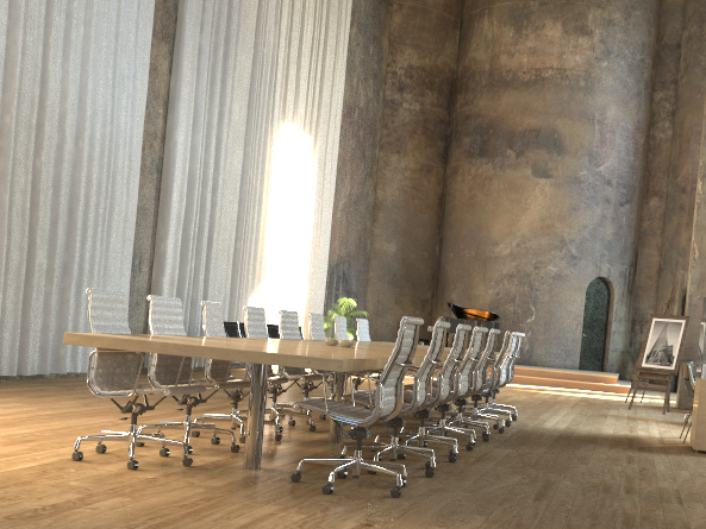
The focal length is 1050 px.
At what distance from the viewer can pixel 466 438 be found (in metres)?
9.46

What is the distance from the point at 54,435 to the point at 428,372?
2602 millimetres

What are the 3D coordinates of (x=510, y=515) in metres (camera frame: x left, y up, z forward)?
(-0.84, -1.35, 5.50)

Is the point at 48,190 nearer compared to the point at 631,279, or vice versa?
the point at 48,190

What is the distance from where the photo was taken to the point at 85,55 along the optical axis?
40.4ft

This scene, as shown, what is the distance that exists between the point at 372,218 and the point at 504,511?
20459 millimetres

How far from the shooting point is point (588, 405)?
16.1 meters

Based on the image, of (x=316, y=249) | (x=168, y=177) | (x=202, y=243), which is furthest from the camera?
(x=316, y=249)

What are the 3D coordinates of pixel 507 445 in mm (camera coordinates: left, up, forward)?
(-1375, -1606, 9142)

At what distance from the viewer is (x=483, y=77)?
25846mm

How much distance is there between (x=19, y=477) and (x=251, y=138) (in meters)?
12.2

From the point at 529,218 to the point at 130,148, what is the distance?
1326cm

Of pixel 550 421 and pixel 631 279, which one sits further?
pixel 631 279

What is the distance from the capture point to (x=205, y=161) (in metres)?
15.7

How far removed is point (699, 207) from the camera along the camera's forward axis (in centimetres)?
1759

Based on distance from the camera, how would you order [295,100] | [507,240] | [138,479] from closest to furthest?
[138,479]
[295,100]
[507,240]

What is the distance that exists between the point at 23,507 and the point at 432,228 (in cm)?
2255

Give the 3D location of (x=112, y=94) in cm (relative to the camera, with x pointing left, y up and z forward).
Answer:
(288, 203, 1298)

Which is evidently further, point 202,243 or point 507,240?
point 507,240

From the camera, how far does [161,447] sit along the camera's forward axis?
279 inches

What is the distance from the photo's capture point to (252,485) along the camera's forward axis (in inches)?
229

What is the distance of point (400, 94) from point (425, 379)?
19858mm

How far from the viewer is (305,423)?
953 cm
